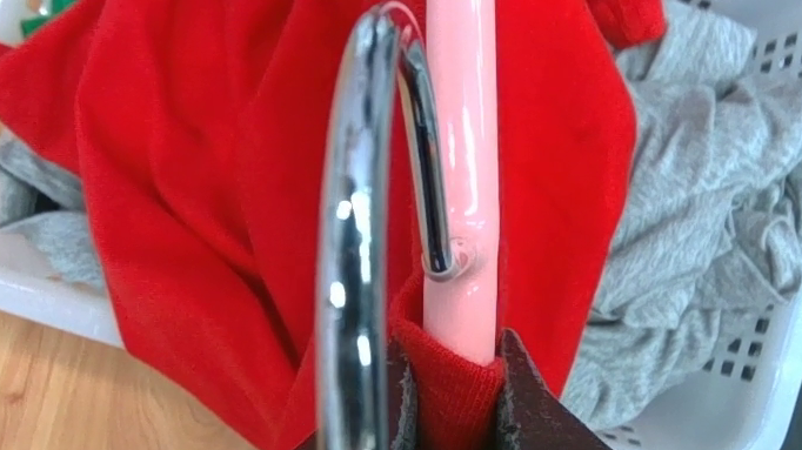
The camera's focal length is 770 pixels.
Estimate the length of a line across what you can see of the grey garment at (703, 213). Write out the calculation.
Actual size: about 15.8 cm
Opposite edges: (676, 382), (735, 24)
Apparent size = sqrt((735 - 676)^2 + (382 - 24)^2) = 363 px
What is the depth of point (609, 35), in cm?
33.1
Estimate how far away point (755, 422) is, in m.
0.302
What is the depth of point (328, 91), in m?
0.249
